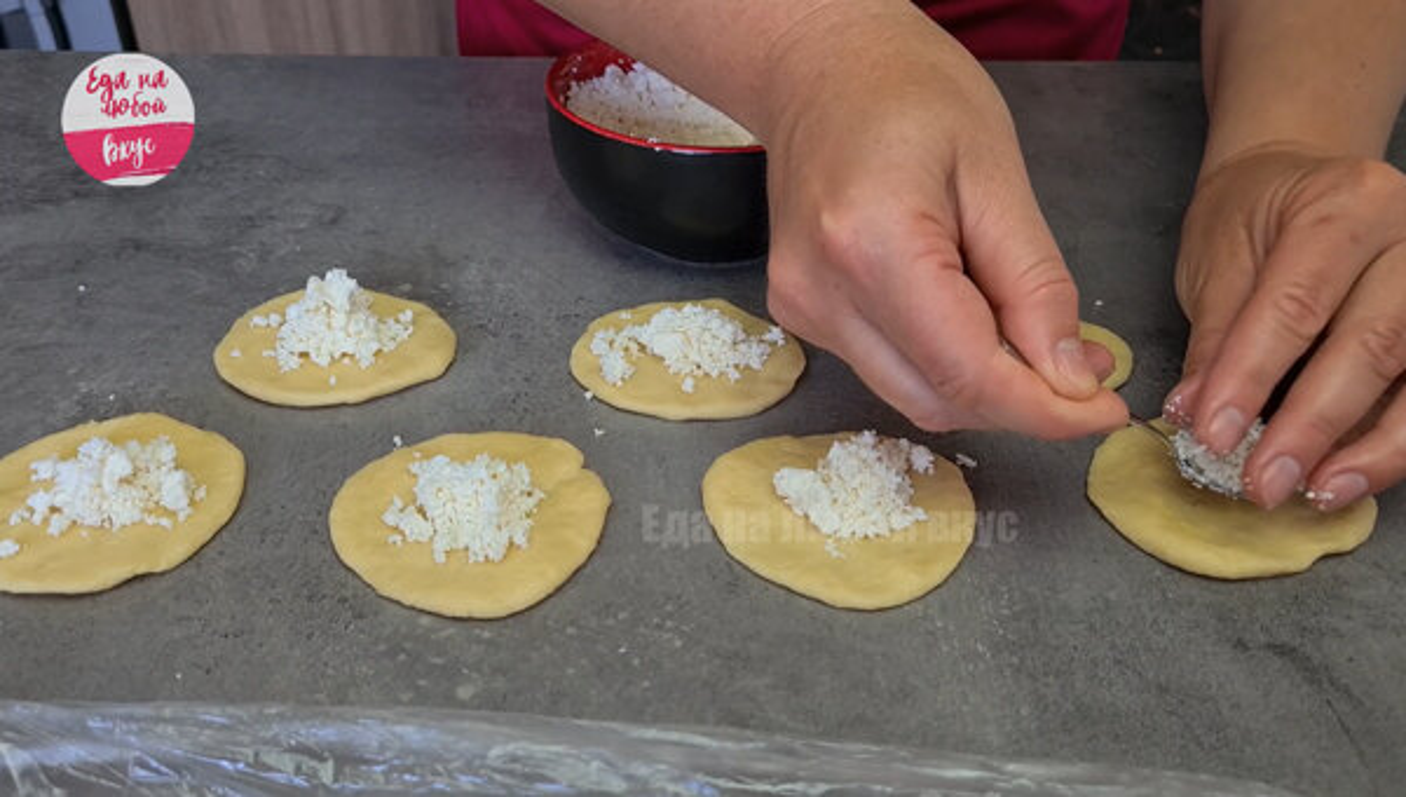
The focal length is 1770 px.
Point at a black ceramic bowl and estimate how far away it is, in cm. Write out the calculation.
Position in the image: (657, 176)
Edges: (547, 101), (765, 251)
Size in pixels = √((765 − 547)² + (251 − 101)²) = 265 px
Actual size ≈ 10.4 cm
Depth = focal length × actual size / size in pixels = 1770 × 10.4 / 265 = 69.5 cm
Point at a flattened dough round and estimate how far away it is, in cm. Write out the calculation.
Position in the image: (1212, 516)
Edges: (1088, 484), (1355, 547)
Size in pixels = √((1355 − 1088)² + (547 − 484)²) = 274 px
Actual size ≈ 9.5 cm
Depth = focal length × actual size / size in pixels = 1770 × 9.5 / 274 = 61.4 cm
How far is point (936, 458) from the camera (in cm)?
64.0
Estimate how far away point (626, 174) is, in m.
0.690
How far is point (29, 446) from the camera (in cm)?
62.8
